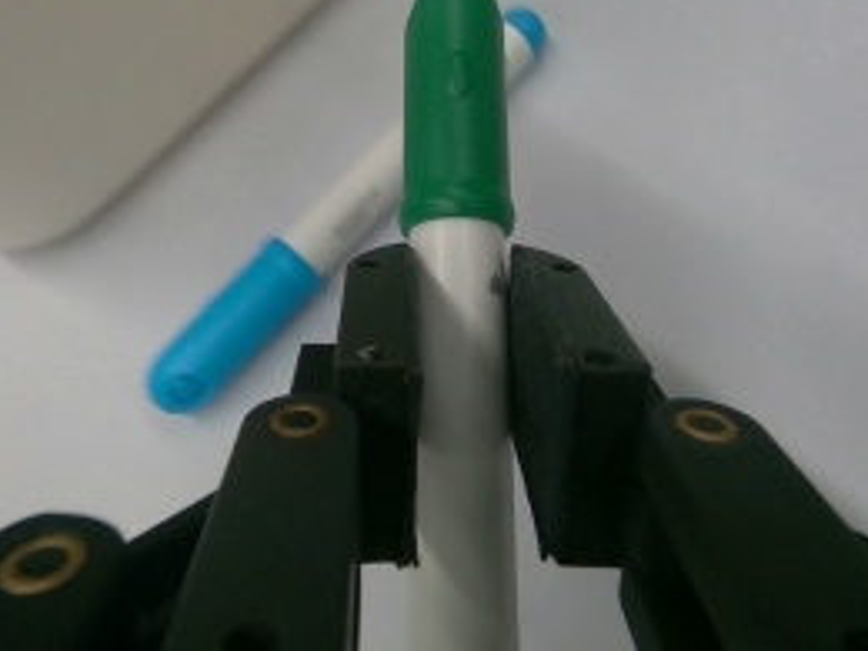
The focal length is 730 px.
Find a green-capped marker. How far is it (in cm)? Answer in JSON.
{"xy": [459, 151], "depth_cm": 10.6}
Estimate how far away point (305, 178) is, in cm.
19.7
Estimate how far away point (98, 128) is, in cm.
17.6
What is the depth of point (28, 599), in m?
0.051
